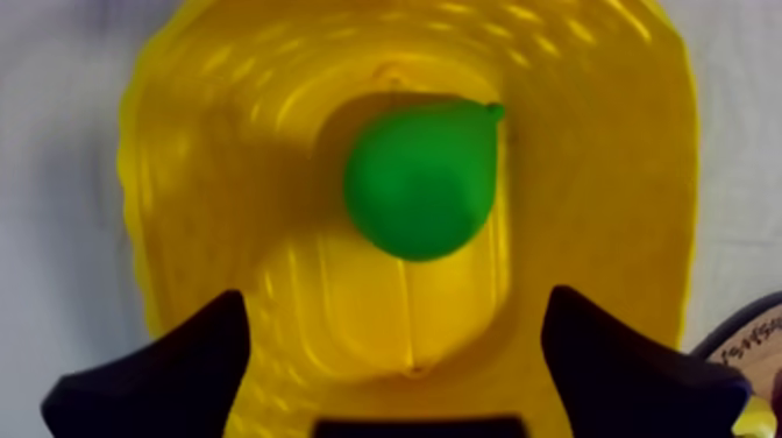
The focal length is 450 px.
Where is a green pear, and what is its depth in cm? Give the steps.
Pixel: (421, 178)
Opposite edges: (411, 260), (428, 102)
Span in pixels = √((428 − 411)² + (260 − 102)²) = 159 px
Real span ≈ 7.7 cm
Depth = focal length × real span / span in pixels = 450 × 7.7 / 159 = 21.8 cm
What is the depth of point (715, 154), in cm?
26.0
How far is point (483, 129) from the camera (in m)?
0.213
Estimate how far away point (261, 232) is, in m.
0.210
